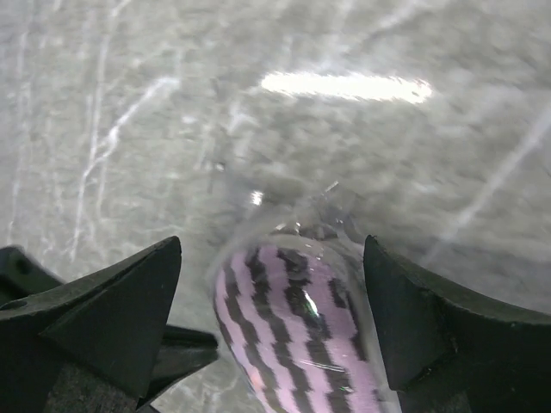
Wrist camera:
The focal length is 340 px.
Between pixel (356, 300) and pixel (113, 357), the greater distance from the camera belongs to pixel (356, 300).
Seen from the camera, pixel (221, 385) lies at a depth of 0.27 m.
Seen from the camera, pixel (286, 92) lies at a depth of 0.20 m.
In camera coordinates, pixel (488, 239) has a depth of 0.16 m.
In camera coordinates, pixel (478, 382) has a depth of 0.06 m.
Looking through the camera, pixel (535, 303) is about 0.15 m away.
